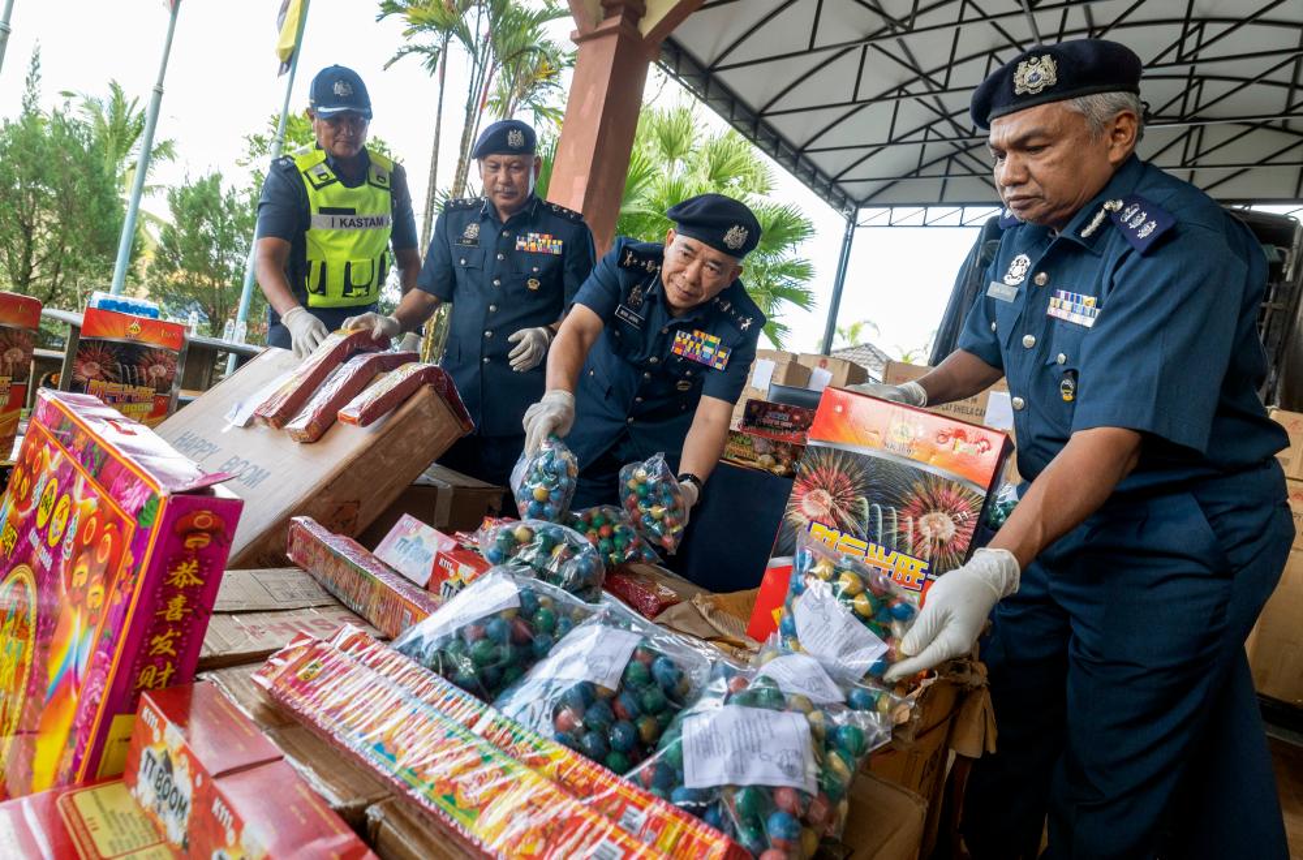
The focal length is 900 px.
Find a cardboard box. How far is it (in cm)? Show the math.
Position in the image: (306, 469)
Edges: (158, 430), (447, 448)
Size in pixels = sqrt((447 - 158)^2 + (448 - 430)^2) = 290 px
True size ≈ 51.9 cm
Depth = focal length * true size / size in pixels = 900 * 51.9 / 290 = 161.1 cm
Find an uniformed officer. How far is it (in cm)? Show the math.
Position in the image: (498, 295)
Edges: (477, 477), (516, 120)
Size in pixels = sqrt((516 - 477)^2 + (477 - 120)^2) = 359 px
True size ≈ 102.3 cm
Depth = focal length * true size / size in pixels = 900 * 102.3 / 359 = 256.5 cm
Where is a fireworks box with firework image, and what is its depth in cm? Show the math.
Position in the image: (890, 489)
Edges: (783, 515), (1010, 452)
Size in pixels = sqrt((1010 - 783)^2 + (515 - 452)^2) = 236 px
True size ≈ 35.3 cm
Depth = focal length * true size / size in pixels = 900 * 35.3 / 236 = 134.6 cm
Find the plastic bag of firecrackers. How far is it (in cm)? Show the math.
Position in the image: (609, 689)
Edges: (507, 716), (708, 663)
Size in pixels = sqrt((708 - 507)^2 + (716 - 663)^2) = 208 px
True size ≈ 21.4 cm
Depth = focal length * true size / size in pixels = 900 * 21.4 / 208 = 92.6 cm
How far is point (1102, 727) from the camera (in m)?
1.521
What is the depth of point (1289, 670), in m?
3.669
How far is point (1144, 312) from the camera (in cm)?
134.6
